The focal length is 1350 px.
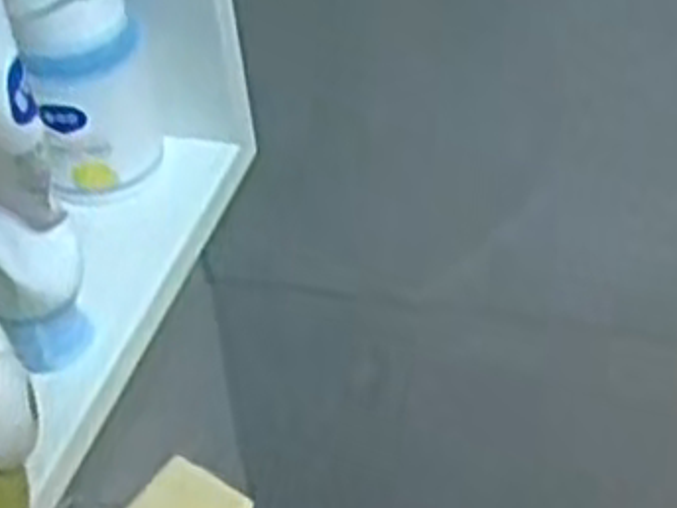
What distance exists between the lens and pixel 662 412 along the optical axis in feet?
2.714

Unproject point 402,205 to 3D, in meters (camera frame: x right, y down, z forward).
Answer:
(0.037, -0.028, 0.789)

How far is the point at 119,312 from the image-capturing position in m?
0.494

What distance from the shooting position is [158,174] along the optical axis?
0.540 metres

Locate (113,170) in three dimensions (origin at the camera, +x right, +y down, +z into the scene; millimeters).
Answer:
(-82, -30, 511)

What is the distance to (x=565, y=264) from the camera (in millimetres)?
771

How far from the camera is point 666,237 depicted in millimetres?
739

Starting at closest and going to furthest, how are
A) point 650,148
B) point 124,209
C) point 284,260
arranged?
point 124,209 < point 650,148 < point 284,260

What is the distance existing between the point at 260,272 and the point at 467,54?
20.8cm

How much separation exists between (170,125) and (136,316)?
0.082 m

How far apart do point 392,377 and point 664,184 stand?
0.239 metres

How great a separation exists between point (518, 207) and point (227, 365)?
0.251m

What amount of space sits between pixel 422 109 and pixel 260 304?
0.614 feet

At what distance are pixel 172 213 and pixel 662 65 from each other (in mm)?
268

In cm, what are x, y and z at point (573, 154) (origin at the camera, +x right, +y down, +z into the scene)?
(12.7, -5.4, 72.8)

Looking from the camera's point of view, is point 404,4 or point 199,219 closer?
point 199,219

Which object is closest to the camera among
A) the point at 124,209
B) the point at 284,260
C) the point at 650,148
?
the point at 124,209

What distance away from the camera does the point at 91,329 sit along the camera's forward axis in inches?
18.54

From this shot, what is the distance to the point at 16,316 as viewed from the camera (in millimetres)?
435

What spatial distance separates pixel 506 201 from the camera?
0.762m

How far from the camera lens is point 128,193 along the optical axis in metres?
0.521

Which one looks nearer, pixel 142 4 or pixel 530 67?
pixel 142 4
